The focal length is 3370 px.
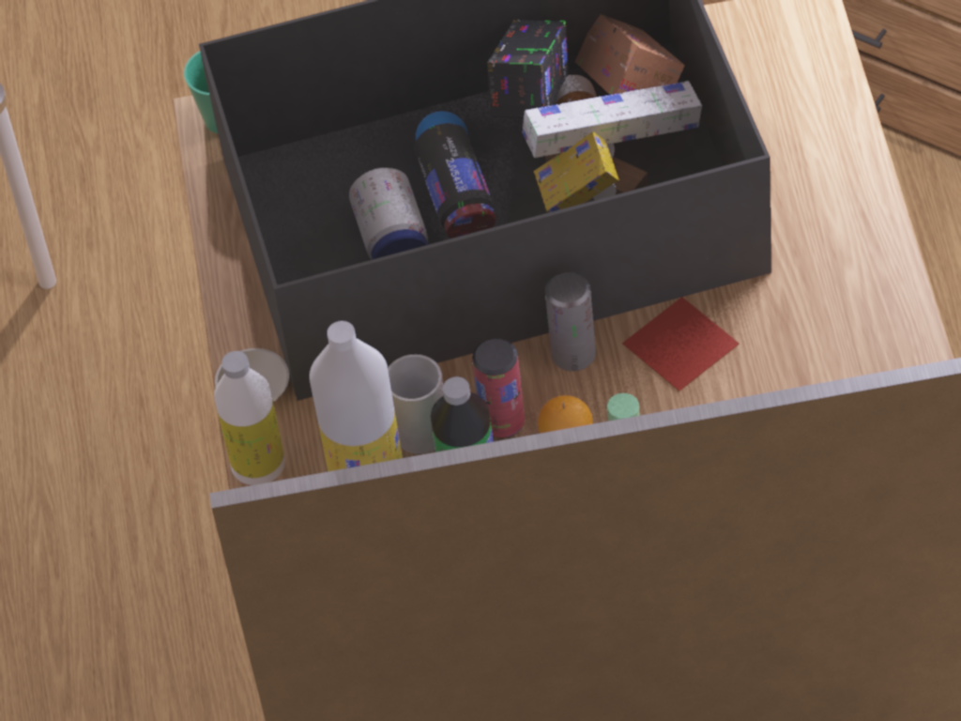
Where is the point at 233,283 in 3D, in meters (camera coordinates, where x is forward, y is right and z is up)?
(4.164, -0.306, 0.095)

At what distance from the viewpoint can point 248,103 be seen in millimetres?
4210

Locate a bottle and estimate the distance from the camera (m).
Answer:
(249,421), 3.878 m

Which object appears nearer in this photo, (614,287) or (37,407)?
(614,287)

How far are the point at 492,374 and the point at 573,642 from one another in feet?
1.225

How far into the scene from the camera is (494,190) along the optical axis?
4217mm

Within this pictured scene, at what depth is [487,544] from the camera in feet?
12.626

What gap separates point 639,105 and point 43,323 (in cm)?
156.8

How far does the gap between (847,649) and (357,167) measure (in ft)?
2.827

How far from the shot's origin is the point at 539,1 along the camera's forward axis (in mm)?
4209

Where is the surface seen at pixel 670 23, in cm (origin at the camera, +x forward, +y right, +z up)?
(430.4, 24.3, 43.1)

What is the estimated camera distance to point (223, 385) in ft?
12.665

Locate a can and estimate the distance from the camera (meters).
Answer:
(571, 321), 3.959 meters

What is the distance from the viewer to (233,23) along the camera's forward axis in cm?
570.1

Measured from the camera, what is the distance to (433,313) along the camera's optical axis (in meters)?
3.988

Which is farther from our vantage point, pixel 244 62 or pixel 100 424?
pixel 100 424

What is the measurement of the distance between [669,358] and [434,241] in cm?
34.5

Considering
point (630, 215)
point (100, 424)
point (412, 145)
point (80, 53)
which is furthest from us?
point (80, 53)

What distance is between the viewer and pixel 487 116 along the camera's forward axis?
168.88 inches
